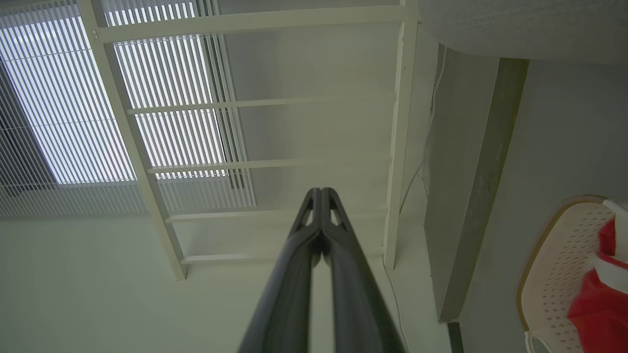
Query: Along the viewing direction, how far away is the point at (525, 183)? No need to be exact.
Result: 0.51 m
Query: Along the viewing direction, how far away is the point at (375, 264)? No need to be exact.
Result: 0.95 m
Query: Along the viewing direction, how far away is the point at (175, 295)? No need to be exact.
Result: 0.94 m
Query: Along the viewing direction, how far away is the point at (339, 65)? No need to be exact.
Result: 0.83 m
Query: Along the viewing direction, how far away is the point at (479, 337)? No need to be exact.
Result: 0.71 m
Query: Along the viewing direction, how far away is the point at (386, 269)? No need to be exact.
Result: 0.94 m
